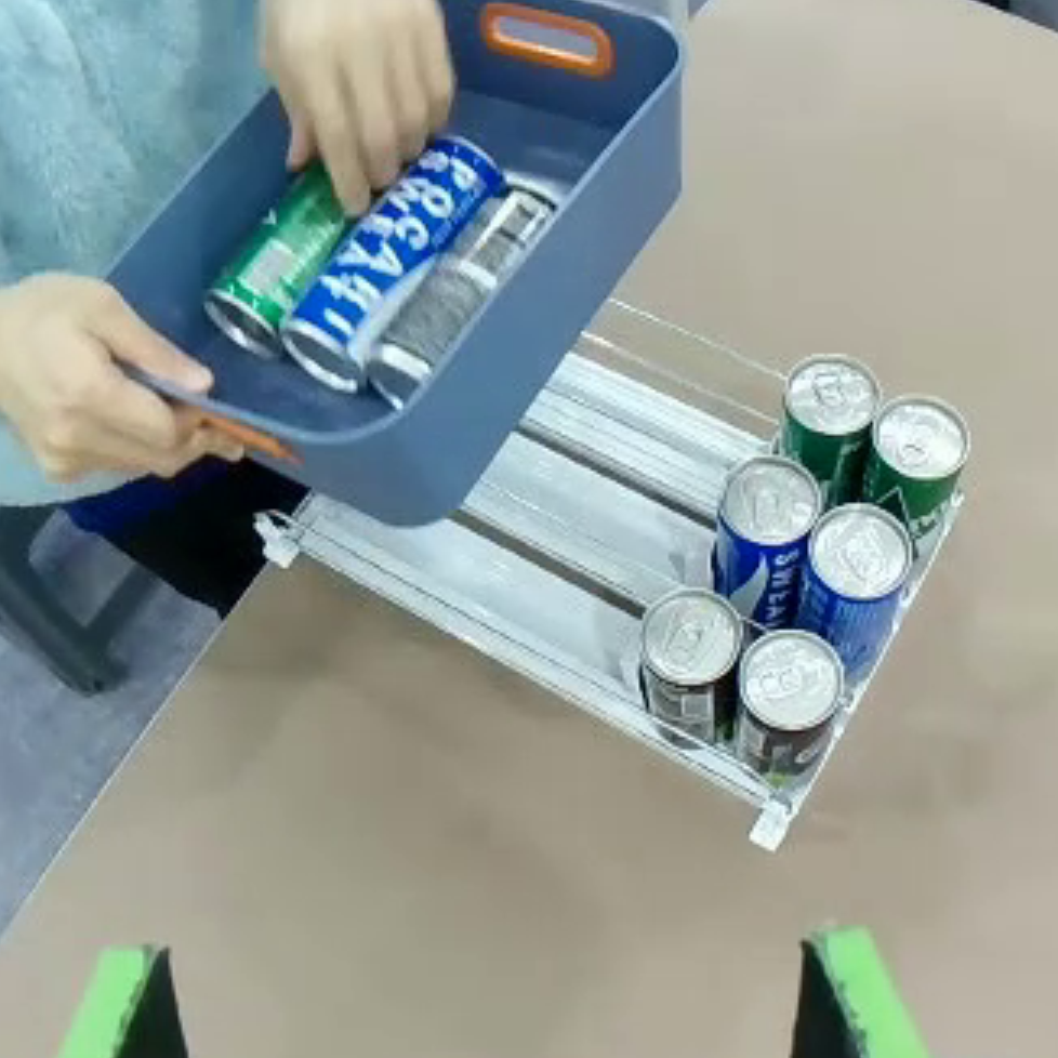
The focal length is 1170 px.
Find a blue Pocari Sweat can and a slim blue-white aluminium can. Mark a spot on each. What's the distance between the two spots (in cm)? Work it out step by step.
Blue Pocari Sweat can: at (397, 245), depth ≈ 54.0 cm
Slim blue-white aluminium can: at (858, 569), depth ≈ 55.1 cm
Difference in the image plane ≈ 27.3 cm
Depth difference = 55.1 - 54.0 = 1.1 cm
Distance = sqrt(difference in the image plane^2 + depth difference^2) = sqrt(27.3^2 + 1.1^2) = 27.3 cm
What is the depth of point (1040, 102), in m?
0.838
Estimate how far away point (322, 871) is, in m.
0.677
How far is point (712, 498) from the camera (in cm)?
73.0
